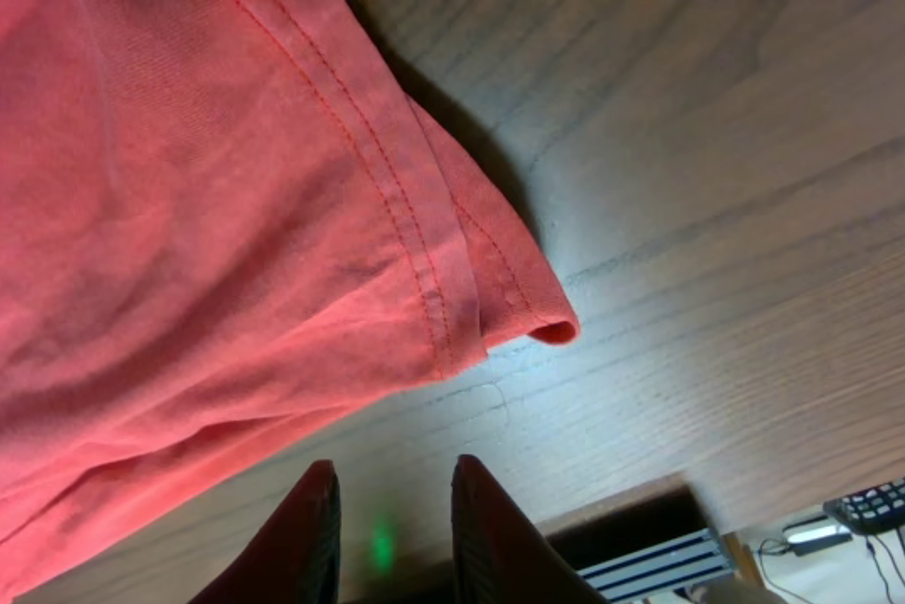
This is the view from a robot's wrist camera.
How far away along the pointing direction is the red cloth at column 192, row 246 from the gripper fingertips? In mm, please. 87
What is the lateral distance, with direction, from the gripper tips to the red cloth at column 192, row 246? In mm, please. left: 62
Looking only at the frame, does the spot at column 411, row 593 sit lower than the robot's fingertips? yes
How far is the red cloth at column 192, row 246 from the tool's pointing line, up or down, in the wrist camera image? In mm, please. up: 17
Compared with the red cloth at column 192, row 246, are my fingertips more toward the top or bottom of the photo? bottom
